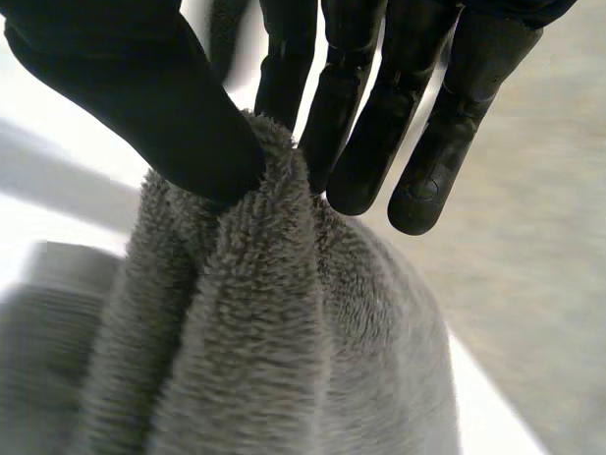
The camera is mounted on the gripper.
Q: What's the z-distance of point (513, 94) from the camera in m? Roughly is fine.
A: 0.75 meters
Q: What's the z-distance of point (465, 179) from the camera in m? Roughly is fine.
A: 0.76 meters
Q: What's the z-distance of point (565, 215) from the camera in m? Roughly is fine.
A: 0.63 meters
